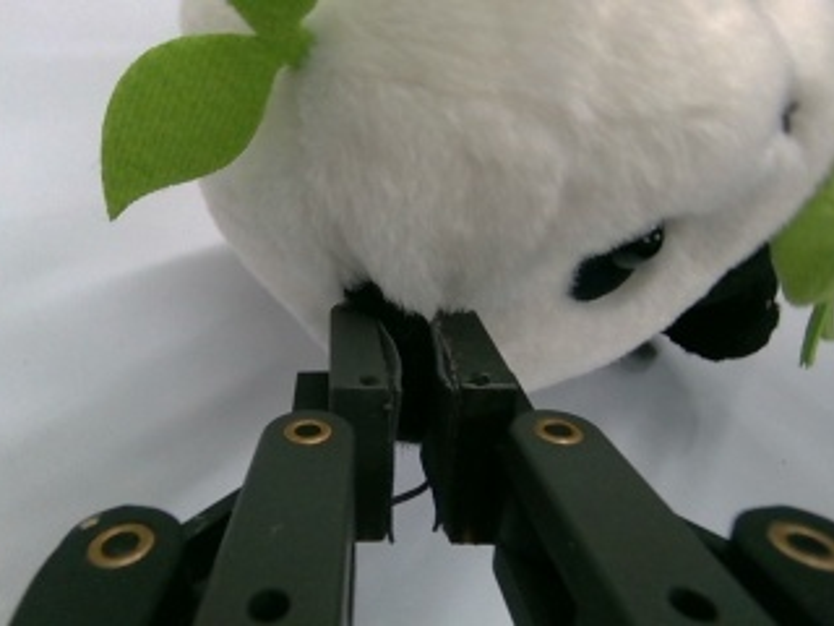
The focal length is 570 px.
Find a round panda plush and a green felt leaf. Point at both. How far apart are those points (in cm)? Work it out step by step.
Round panda plush: at (527, 163), depth ≈ 10.2 cm
Green felt leaf: at (188, 97), depth ≈ 9.2 cm
Offset across the image ≈ 5.9 cm
Depth offset = 10.2 - 9.2 = 1.0 cm
Distance = √(offset across the image² + depth offset²) = √(5.9² + 1.0²) = 6.0 cm
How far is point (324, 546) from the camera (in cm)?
5.3
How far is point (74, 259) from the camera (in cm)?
15.6
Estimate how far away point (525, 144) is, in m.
0.104
